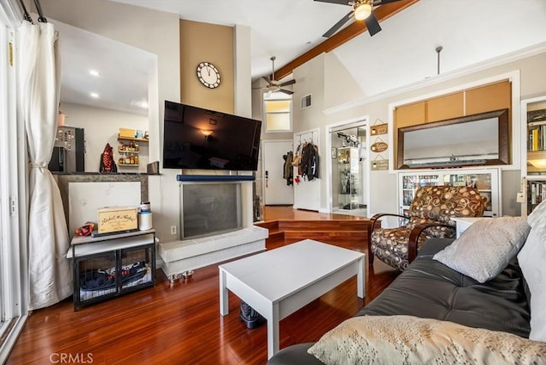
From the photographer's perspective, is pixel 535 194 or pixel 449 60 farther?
pixel 449 60

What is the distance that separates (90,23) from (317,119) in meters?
4.15

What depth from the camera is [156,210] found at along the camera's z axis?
8.49 feet

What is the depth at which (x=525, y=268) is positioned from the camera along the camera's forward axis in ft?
3.51

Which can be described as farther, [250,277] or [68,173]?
[68,173]

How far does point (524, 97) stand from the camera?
272 cm

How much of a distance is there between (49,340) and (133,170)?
15.0ft

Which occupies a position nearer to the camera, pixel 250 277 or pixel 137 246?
pixel 250 277

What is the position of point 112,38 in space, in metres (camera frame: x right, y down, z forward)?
(-1.76, -1.57, 2.39)

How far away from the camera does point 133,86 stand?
3796 millimetres

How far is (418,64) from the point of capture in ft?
13.6

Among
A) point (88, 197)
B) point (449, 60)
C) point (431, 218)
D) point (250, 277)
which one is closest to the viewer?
point (250, 277)

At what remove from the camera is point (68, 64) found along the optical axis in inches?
120

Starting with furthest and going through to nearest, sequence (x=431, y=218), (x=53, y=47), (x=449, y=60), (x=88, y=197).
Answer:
(x=449, y=60)
(x=431, y=218)
(x=88, y=197)
(x=53, y=47)

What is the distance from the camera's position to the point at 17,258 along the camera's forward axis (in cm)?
164

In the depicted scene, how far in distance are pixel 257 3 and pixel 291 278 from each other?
3.31m

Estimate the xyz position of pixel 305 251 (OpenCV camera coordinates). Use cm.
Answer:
(29, 62, 196)

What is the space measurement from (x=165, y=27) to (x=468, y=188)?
4.06 m

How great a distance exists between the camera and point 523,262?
1.11 metres

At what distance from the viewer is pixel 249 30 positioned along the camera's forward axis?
331 centimetres

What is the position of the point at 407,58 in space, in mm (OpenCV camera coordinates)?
(2550, -2362, 4143)

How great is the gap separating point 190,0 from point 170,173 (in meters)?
2.09

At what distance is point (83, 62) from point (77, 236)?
2.44m
